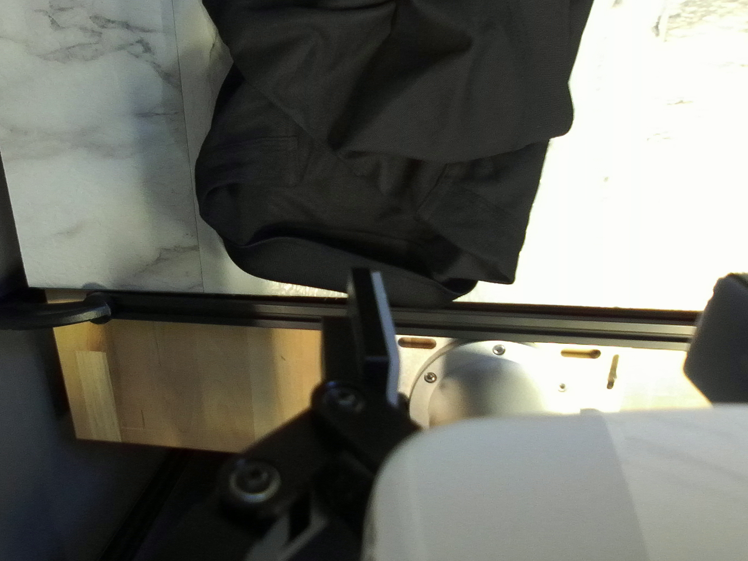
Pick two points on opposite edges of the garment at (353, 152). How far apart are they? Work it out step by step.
True size ≈ 21.5 cm
Edges: (200, 152), (545, 152)
Size in pixels = 545 − 200 = 345 px
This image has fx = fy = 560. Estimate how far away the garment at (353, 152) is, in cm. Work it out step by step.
Distance = focal length × true size / size in pixels = 560 × 21.5 / 345 = 34.9 cm
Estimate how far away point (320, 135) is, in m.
0.363
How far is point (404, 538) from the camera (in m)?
0.065
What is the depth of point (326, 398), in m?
0.102
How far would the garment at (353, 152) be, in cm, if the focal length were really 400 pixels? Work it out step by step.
Distance = focal length × true size / size in pixels = 400 × 21.5 / 345 = 24.9 cm
